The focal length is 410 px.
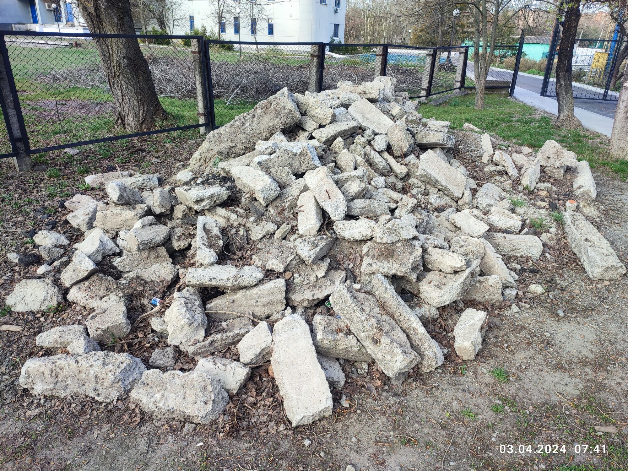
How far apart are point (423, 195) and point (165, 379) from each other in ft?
12.9

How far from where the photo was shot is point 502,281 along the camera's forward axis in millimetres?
4262

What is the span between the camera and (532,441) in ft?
9.00

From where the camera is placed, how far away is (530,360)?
11.3 ft

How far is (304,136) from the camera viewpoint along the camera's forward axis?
5609 millimetres

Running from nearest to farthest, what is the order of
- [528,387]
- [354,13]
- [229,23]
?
[528,387], [229,23], [354,13]

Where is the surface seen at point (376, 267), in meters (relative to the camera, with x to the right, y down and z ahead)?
(0.59, 0.30, 3.78)

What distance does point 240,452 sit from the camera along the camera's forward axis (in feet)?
8.56

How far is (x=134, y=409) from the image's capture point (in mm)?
2857

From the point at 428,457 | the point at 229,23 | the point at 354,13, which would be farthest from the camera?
the point at 354,13

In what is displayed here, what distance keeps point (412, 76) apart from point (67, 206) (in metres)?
14.3

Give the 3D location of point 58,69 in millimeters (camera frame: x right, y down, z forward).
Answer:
(-7766, -5055, 12344)

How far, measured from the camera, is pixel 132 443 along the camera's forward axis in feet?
8.67

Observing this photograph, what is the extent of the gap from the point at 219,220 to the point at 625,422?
3.82 m

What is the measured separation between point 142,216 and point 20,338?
1.52 m

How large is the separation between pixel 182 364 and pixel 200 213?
175 cm

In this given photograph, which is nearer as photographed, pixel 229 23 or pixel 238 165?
pixel 238 165

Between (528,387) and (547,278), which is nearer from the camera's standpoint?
(528,387)

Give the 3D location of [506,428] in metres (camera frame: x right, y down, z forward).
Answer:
(1.34, 1.35, 2.84)

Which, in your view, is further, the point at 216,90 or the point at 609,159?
the point at 216,90

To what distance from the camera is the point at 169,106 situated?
9.95 m

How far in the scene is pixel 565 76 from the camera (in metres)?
10.9

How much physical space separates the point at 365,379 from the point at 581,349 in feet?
6.54
